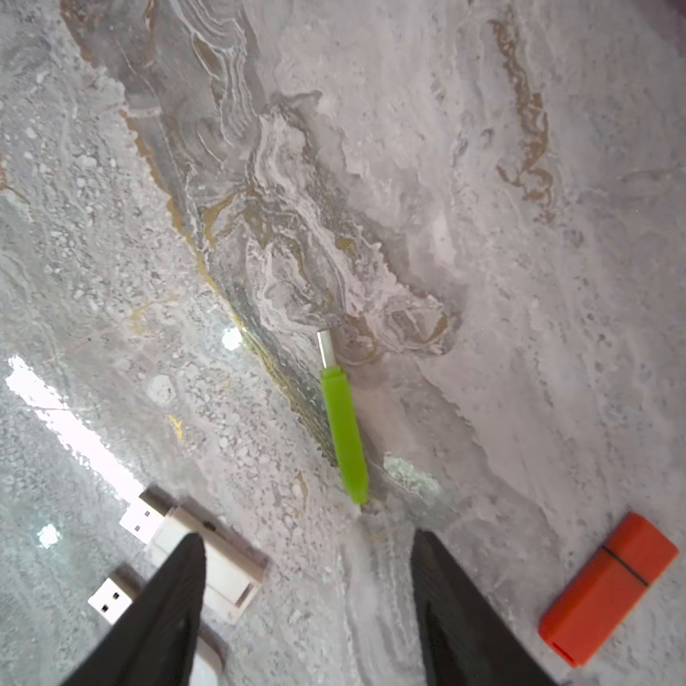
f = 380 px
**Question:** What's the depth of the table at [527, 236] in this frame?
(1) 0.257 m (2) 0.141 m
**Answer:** 2

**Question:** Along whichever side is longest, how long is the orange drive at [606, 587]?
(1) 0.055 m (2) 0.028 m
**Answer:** 1

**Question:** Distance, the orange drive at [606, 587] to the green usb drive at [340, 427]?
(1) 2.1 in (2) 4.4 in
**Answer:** 2

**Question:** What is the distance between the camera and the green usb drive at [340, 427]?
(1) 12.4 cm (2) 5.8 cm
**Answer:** 1

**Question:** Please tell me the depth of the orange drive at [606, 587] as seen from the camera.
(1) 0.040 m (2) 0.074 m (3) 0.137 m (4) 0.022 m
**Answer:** 3

